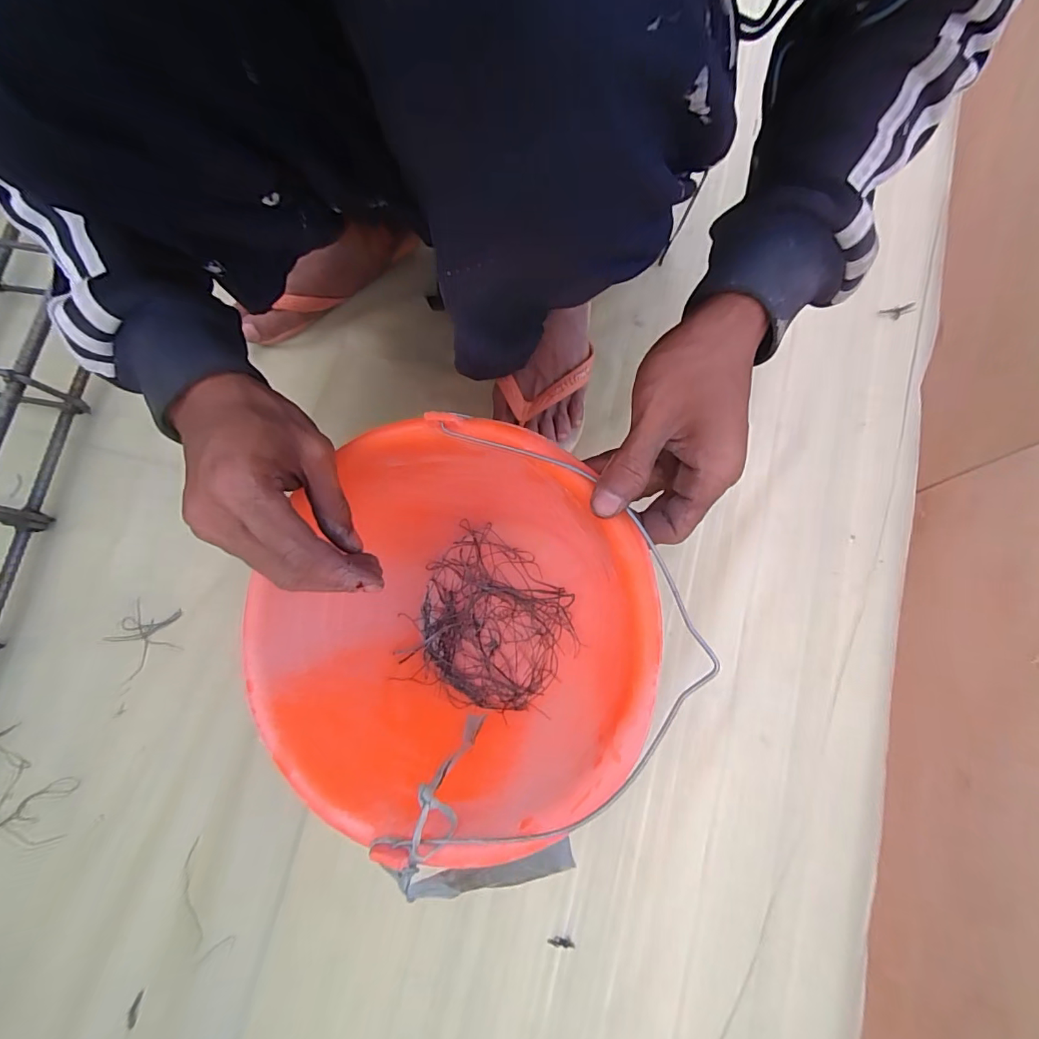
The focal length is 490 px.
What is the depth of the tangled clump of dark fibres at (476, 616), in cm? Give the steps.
Opposite edges: (530, 553), (452, 696)
Physical size ≈ 13.7 cm
Size in the image = √((530 − 452)² + (696 − 553)²) = 163 px
Distance = focal length × physical size ÷ size in the image = 490 × 13.7 ÷ 163 = 41.2 cm
